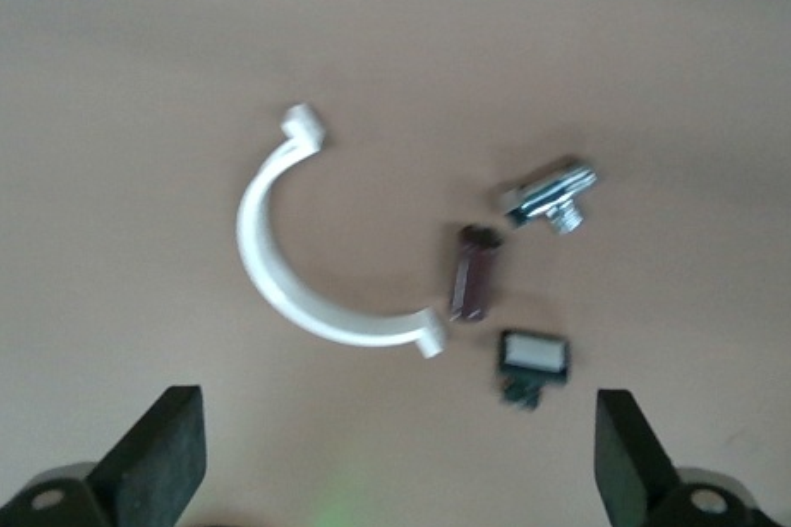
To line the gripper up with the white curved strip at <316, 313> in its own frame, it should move 8.0 centimeters to the left and 6.6 centimeters down.
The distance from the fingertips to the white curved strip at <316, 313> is 32.7 centimeters.
